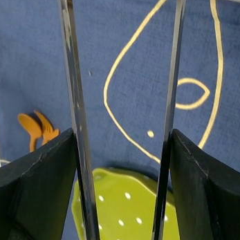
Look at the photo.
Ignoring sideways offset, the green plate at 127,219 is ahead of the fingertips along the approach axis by 1.5 cm.
